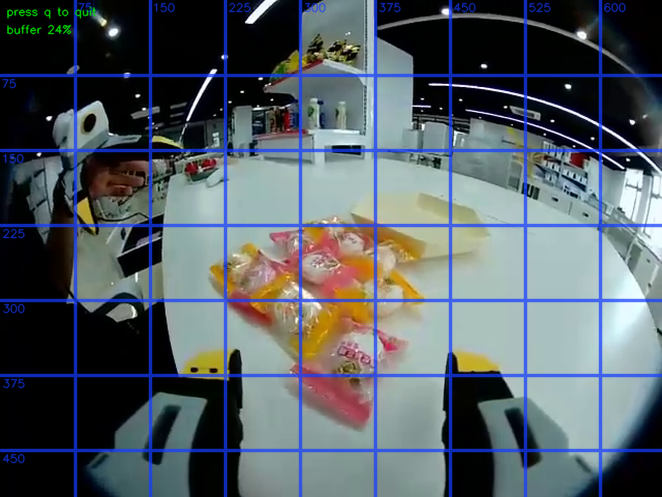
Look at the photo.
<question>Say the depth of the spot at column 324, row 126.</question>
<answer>About 114.3 cm.</answer>
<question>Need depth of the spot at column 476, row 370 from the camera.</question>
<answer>About 7.3 cm.</answer>
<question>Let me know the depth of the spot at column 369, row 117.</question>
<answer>About 103.3 cm.</answer>
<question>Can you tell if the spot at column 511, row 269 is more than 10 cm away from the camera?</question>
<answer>Yes.</answer>
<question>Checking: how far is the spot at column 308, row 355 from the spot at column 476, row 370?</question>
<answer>About 10.3 cm.</answer>
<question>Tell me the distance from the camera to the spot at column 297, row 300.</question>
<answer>About 15.6 cm.</answer>
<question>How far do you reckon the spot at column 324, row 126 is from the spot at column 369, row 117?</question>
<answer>About 27.9 cm.</answer>
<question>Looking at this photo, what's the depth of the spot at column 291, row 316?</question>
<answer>About 15.0 cm.</answer>
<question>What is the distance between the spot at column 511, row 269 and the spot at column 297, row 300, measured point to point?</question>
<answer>About 27.3 cm.</answer>
